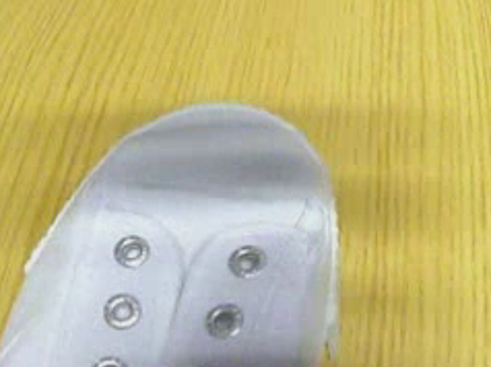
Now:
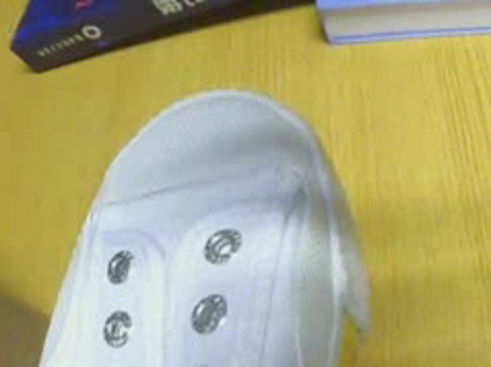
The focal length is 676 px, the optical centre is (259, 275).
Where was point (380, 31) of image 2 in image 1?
out of view
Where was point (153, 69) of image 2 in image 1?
out of view
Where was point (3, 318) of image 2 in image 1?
out of view
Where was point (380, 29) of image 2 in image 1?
out of view
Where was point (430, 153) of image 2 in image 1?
[337, 42]
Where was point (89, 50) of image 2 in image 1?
out of view
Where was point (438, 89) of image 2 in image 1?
out of view
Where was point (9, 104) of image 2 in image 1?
out of view
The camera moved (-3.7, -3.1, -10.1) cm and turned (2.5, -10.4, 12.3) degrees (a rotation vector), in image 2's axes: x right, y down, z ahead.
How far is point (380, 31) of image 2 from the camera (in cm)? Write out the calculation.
Same point in image 1: out of view, so can't triangulate
Estimated depth ≈ 40.2 cm
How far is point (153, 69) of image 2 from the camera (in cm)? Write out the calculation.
Same point in image 1: out of view, so can't triangulate
Estimated depth ≈ 46.2 cm
